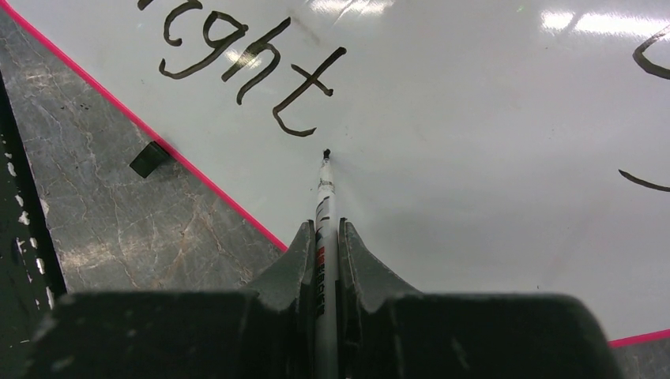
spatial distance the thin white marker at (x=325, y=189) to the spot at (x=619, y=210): 14.5cm
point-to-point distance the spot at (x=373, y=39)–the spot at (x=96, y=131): 19.5cm
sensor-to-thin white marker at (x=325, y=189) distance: 16.5cm
